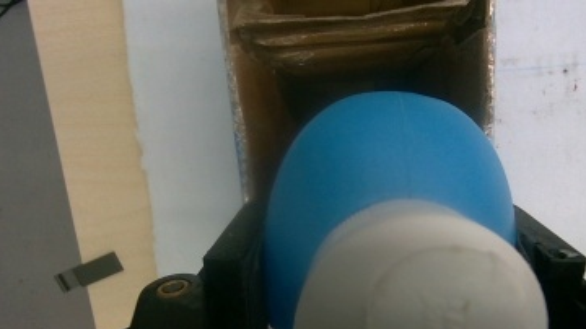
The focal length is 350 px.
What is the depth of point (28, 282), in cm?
102.7
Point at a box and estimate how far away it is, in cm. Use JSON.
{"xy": [314, 52], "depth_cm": 19.2}
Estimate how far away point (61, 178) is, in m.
0.977
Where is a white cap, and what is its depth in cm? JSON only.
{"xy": [422, 318], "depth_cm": 5.3}
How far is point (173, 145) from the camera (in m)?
0.312
